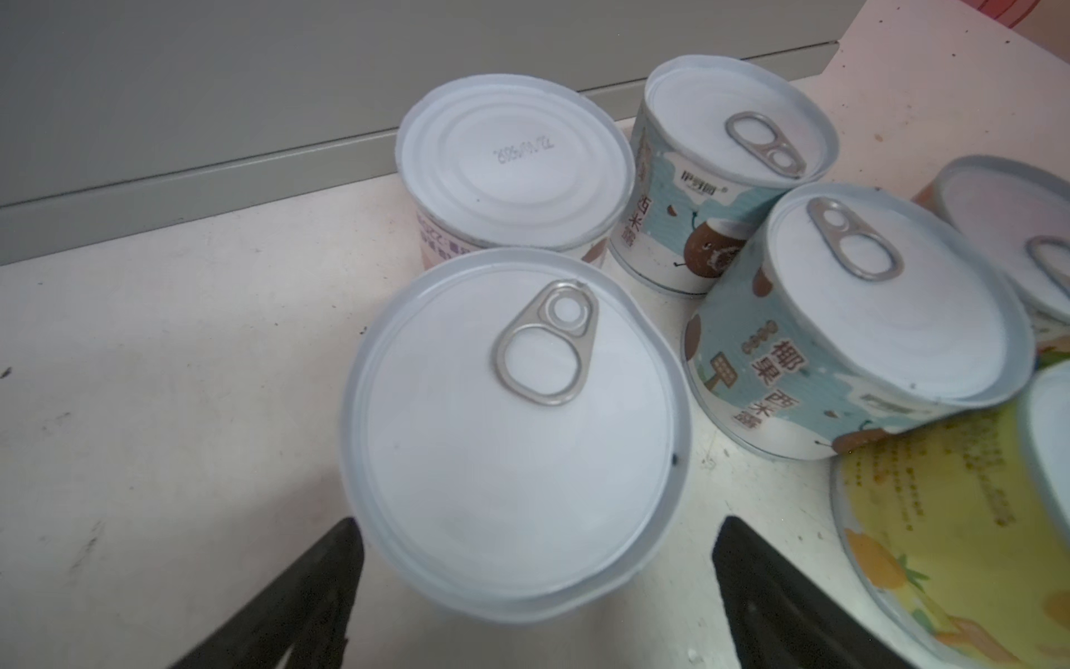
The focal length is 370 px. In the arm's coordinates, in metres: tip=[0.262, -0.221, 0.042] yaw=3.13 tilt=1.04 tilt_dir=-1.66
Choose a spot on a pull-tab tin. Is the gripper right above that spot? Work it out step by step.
Pull-tab tin: pixel (562, 310)
Spot straight below the gripper: (535, 544)
Error right in the picture ≈ 0.003 m
Error up in the picture ≈ 0.046 m
Picture right, in the arm's axes = (cos(yaw), sin(yaw)) = (cos(3.13), sin(3.13)) = (-1.000, 0.012)
Picture up, in the arm's axes = (-sin(yaw), cos(yaw)) = (-0.012, -1.000)
Move = error right × picture right + error up × picture up = 0.003 × (-1.000, 0.012) + 0.046 × (-0.012, -1.000) = (-0.004, -0.046) m
Target = tip + move = (0.262, -0.221) + (-0.004, -0.046) = (0.258, -0.267) m
Distance to move = √((-0.004)² + (-0.046)²) = 0.046 m
Lined up (within 0.02 m)? 0.046 ≥ 0.02, so no
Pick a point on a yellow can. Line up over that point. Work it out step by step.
Yellow can: pixel (949, 498)
Spot straight below the gripper: (535, 544)
Error right in the picture ≈ 0.114 m
Error up in the picture ≈ 0.009 m
Picture right, in the arm's axes = (cos(yaw), sin(yaw)) = (cos(3.13), sin(3.13)) = (-1.000, 0.012)
Picture up, in the arm's axes = (-sin(yaw), cos(yaw)) = (-0.012, -1.000)
Move = error right × picture right + error up × picture up = 0.114 × (-1.000, 0.012) + 0.009 × (-0.012, -1.000) = (-0.114, -0.008) m
Target = tip + move = (0.262, -0.221) + (-0.114, -0.008) = (0.148, -0.229) m
Distance to move = √((-0.114)² + (-0.008)²) = 0.114 m
Already lined up (within 0.02 m)? 0.114 ≥ 0.02, so no
